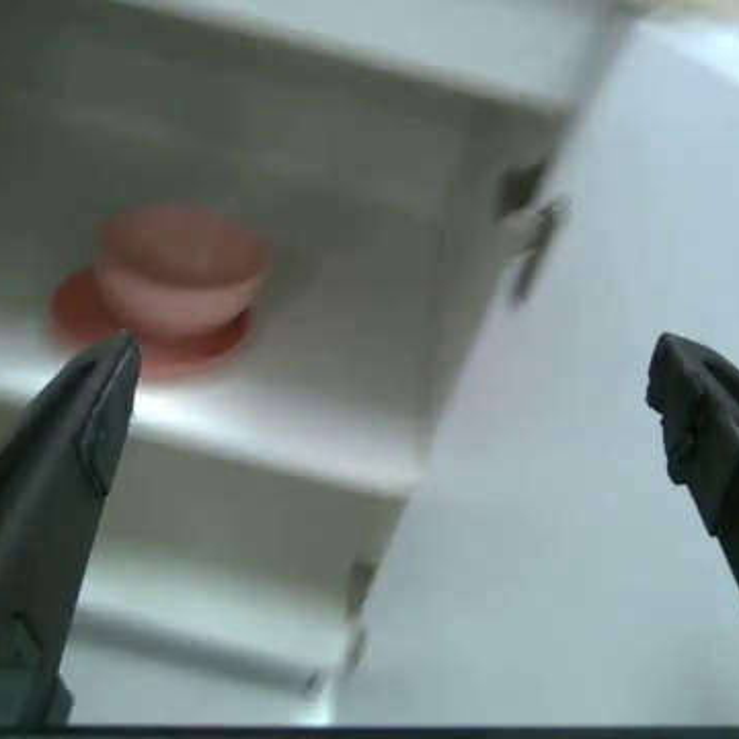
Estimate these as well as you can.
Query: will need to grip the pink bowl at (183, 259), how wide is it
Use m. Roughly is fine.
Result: 0.13 m
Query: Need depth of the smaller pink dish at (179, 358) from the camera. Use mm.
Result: 525 mm
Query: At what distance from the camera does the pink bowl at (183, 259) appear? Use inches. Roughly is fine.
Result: 23 in
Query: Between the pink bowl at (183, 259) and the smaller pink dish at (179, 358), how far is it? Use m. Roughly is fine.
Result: 0.11 m
